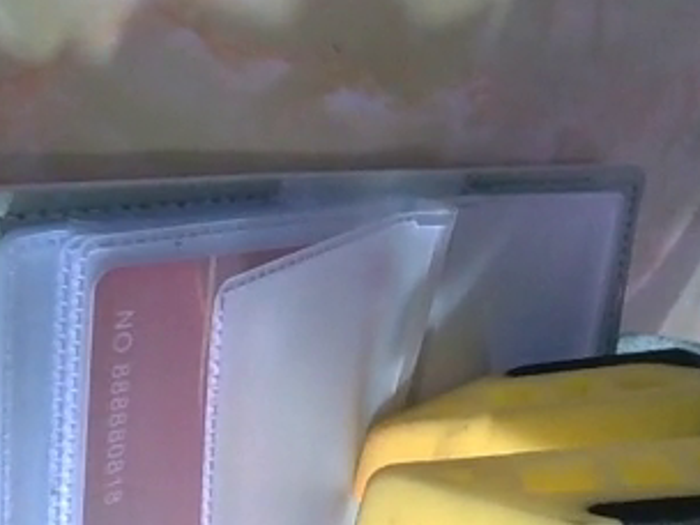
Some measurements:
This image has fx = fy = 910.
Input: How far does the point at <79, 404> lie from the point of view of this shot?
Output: 115 millimeters
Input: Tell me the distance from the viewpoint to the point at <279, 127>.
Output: 138 millimeters
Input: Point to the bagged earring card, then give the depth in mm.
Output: bagged earring card not found
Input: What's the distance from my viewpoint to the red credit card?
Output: 125 millimeters
